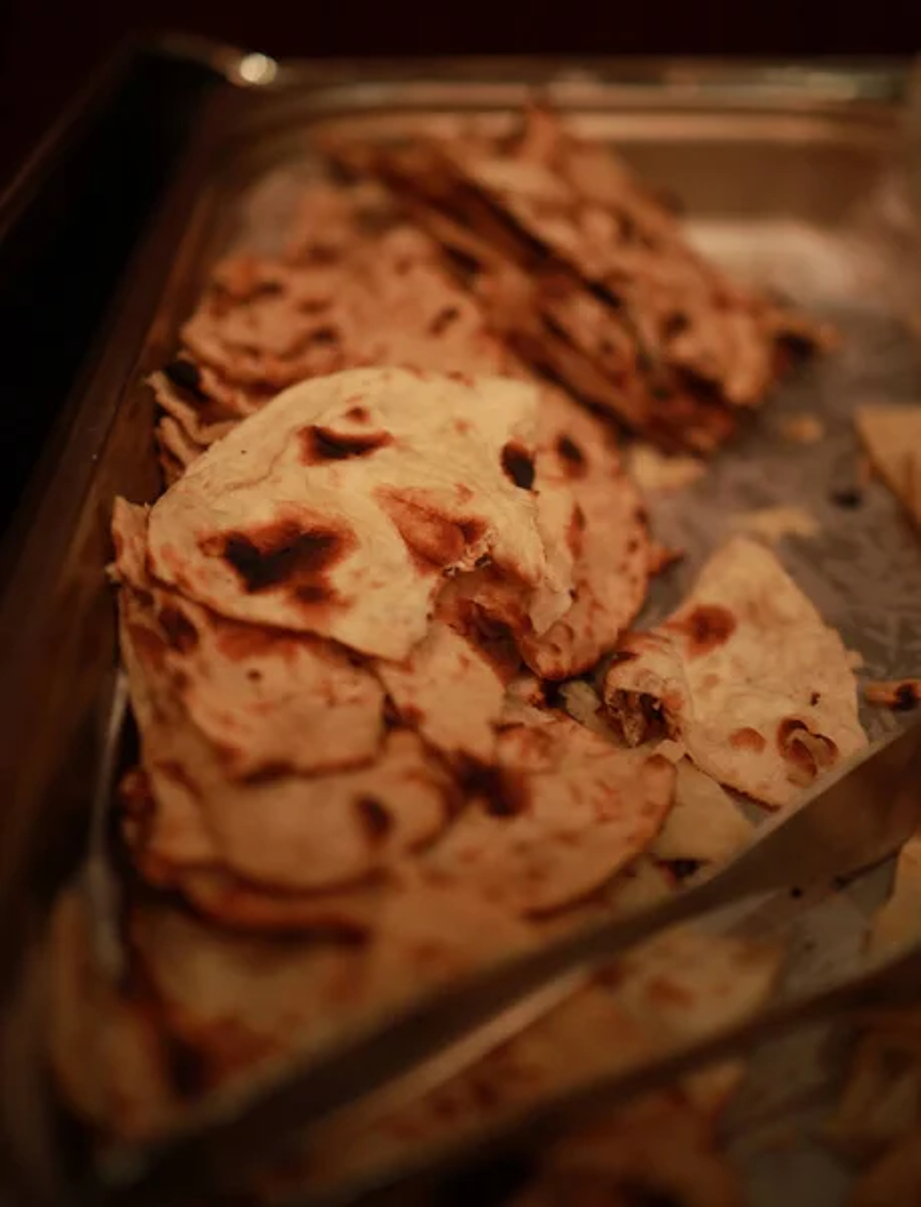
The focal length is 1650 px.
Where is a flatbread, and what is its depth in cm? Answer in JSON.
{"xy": [596, 278], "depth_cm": 59.2}
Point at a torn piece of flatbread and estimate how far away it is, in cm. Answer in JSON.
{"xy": [358, 507], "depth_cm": 47.7}
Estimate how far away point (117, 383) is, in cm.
50.8
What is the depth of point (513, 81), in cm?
73.0
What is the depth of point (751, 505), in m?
0.589
